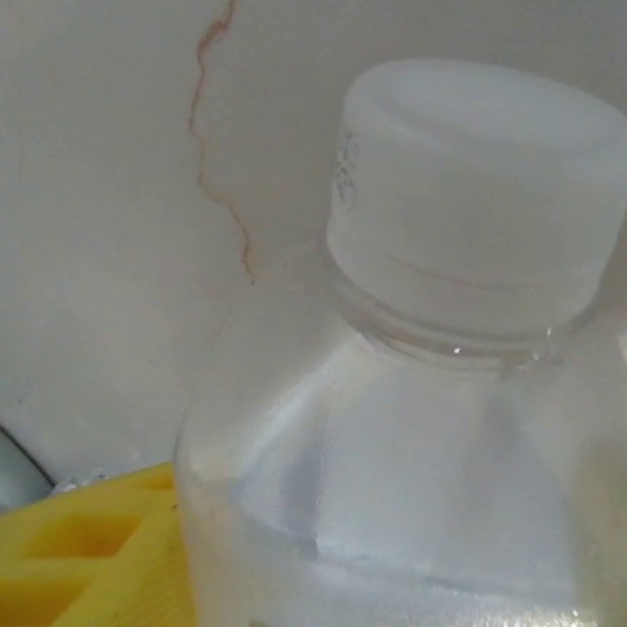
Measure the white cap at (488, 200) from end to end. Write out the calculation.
True size ~ 4.6 cm
Opposite edges: (335, 175), (620, 223)
Size in pixels = sqrt((620 - 335)**2 + (223 - 175)**2) = 289 px
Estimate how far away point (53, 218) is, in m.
0.117
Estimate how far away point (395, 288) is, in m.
0.092
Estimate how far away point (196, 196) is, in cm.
10.6
